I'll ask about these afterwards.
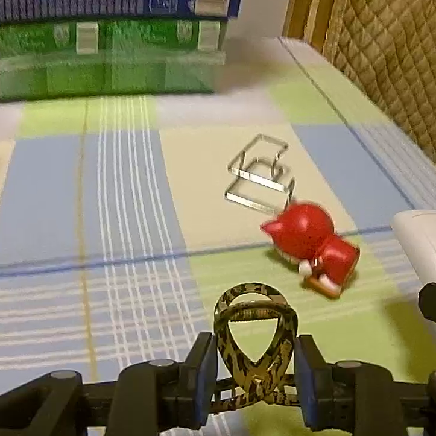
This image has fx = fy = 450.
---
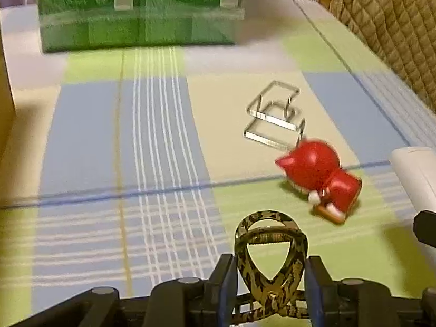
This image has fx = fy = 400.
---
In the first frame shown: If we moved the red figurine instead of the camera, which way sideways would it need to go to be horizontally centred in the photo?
left
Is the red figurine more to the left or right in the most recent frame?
right
